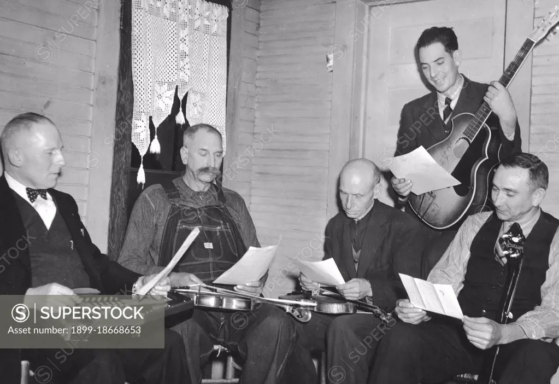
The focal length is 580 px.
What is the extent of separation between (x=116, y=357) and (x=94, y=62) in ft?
6.15

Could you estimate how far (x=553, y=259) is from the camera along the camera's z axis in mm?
2686

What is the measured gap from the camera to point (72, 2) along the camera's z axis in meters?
3.44

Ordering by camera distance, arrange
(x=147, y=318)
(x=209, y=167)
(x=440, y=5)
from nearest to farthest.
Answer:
(x=147, y=318) < (x=209, y=167) < (x=440, y=5)

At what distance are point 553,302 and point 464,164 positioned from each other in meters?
1.08

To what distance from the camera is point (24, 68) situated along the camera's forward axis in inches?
127

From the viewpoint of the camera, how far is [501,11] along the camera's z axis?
3871 millimetres

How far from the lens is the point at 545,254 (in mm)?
2711

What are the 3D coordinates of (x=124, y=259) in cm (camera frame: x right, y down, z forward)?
(-83, 36, 311)

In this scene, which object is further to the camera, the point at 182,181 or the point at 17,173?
the point at 182,181

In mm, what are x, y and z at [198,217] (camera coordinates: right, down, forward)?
(-463, 148, 3336)

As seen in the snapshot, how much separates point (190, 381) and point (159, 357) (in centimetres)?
22

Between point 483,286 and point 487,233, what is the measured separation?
0.88 feet

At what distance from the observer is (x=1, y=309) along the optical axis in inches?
92.3

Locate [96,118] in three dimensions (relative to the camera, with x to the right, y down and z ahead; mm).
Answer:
(-1110, -444, 3547)

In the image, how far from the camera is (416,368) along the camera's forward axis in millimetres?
2781

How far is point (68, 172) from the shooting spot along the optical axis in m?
3.44

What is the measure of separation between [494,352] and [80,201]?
243 cm

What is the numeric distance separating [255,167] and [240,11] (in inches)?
48.2

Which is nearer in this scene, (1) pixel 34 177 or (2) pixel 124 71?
(1) pixel 34 177

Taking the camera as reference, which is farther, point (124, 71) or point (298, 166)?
point (298, 166)

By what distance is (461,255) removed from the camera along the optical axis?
302 cm

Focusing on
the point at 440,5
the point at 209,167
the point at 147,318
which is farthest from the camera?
the point at 440,5
